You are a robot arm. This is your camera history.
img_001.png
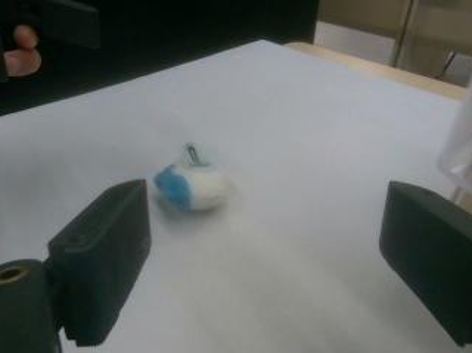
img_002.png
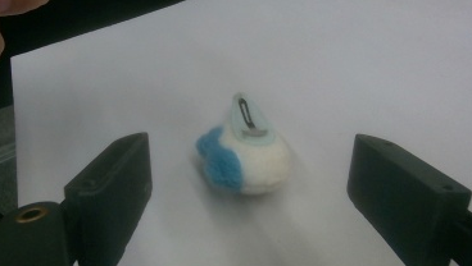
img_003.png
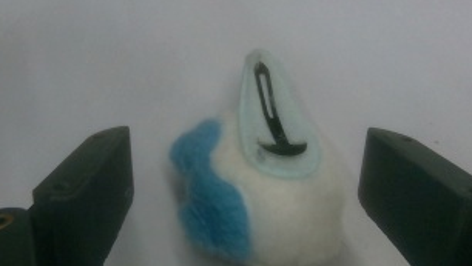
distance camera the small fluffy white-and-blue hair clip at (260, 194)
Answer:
Estimated at 10.1 cm.
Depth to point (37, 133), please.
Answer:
Point (37, 133) sits about 16.2 cm away.
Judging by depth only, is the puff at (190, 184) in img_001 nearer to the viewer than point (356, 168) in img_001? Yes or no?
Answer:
yes
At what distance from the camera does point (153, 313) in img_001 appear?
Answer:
Maybe 20.3 cm.
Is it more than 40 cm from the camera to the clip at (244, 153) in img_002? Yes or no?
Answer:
no
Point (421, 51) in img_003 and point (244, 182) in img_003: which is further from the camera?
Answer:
The farther one is point (421, 51) in img_003.
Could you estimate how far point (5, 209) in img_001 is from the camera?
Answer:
About 28.6 cm from the camera.
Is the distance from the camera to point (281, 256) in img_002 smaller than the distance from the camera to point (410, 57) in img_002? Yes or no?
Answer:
yes
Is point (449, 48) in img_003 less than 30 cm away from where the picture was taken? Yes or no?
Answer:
yes
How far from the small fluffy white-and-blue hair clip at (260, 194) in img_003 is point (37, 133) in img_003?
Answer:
I'd say 12.4 cm.
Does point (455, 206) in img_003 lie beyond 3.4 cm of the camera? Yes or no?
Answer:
yes
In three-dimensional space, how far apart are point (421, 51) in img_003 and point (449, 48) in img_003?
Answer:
roughly 1.4 cm
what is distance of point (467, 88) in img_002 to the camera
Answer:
Approximately 23.6 cm.
